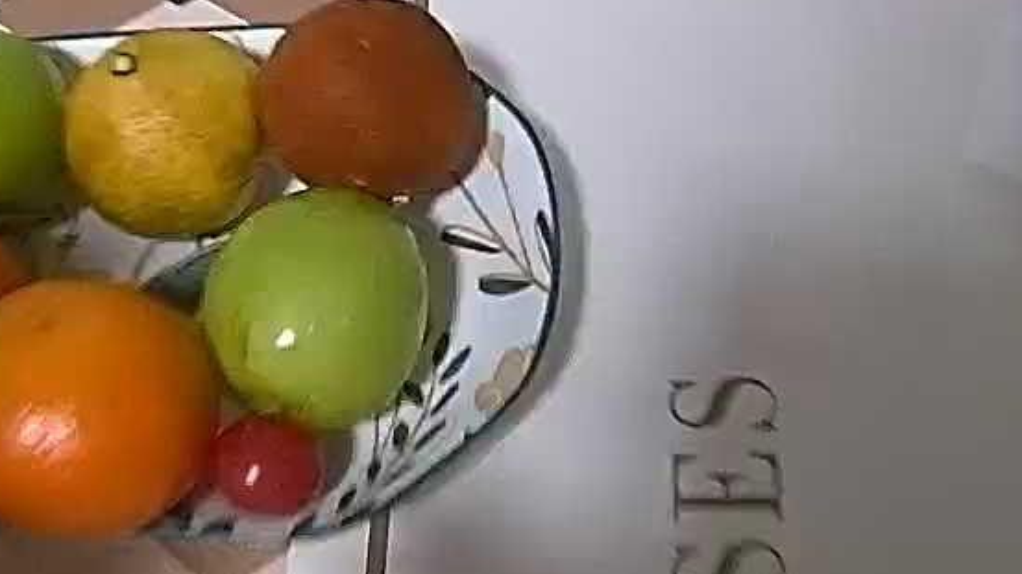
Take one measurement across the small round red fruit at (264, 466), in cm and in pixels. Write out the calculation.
Actual size ≈ 2.6 cm
Edges: (209, 466), (322, 466)
Size in pixels = 322 − 209 = 113 px
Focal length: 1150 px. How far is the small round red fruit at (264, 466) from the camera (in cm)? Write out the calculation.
Distance = focal length × actual size / size in pixels = 1150 × 2.6 / 113 = 26.5 cm
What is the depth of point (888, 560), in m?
0.266
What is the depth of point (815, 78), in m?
0.334
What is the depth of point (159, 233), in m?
0.303
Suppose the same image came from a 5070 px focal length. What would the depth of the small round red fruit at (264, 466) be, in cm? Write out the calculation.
Distance = focal length × actual size / size in pixels = 5070 × 2.6 / 113 = 116.7 cm
